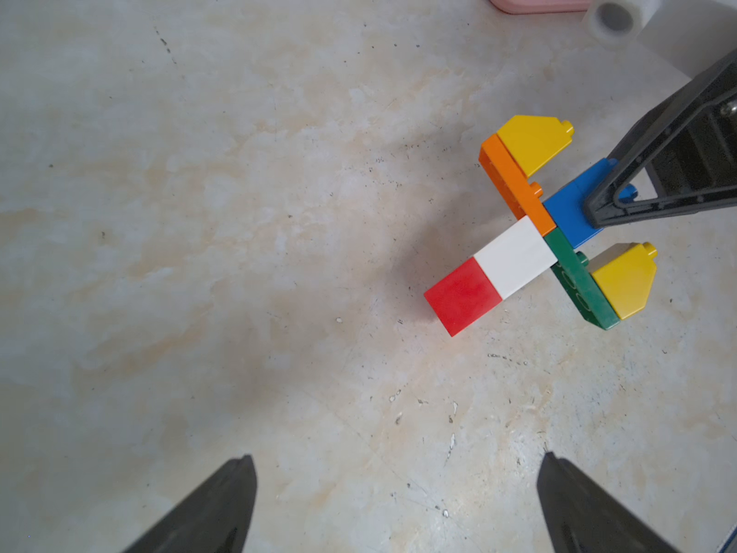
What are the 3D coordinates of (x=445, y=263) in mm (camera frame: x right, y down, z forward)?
(62, -9, 245)

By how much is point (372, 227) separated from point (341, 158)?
5.9 cm

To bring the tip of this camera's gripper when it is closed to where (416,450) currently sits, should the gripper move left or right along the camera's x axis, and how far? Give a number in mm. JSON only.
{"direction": "right", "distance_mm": 27}

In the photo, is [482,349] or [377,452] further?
[482,349]

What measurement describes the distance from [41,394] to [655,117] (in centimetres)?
38.9

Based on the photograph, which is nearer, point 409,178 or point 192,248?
point 192,248

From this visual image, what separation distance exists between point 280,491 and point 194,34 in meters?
0.318

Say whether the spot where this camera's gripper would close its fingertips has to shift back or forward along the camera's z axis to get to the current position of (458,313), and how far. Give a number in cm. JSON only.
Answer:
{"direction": "forward", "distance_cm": 9.5}

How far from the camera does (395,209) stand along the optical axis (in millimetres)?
250

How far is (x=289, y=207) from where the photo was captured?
0.767ft

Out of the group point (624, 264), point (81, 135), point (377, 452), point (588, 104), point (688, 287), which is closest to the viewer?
point (624, 264)

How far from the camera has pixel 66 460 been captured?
0.173 meters

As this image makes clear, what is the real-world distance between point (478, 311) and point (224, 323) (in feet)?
0.532

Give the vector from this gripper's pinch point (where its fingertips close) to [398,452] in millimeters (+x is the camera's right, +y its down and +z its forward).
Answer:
(15, 57, 110)

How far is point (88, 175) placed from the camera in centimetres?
21.5

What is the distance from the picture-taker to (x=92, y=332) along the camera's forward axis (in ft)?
0.628

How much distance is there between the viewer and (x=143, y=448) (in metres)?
0.180

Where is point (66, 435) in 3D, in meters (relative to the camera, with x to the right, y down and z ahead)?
(-0.165, 0.081, 0.176)

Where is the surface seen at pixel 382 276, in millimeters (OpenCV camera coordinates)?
(11, 1, 233)

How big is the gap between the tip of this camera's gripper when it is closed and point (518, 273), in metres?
0.129

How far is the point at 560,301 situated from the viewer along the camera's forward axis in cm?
25.7

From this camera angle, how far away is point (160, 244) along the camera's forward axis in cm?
21.1

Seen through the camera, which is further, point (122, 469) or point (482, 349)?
point (482, 349)

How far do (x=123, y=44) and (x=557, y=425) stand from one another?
0.421 metres

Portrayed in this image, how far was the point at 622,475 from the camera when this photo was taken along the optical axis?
0.228 meters

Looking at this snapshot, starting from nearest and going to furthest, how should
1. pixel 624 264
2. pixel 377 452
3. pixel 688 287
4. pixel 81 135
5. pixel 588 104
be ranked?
pixel 624 264 < pixel 377 452 < pixel 81 135 < pixel 688 287 < pixel 588 104

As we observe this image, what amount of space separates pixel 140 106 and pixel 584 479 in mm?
314
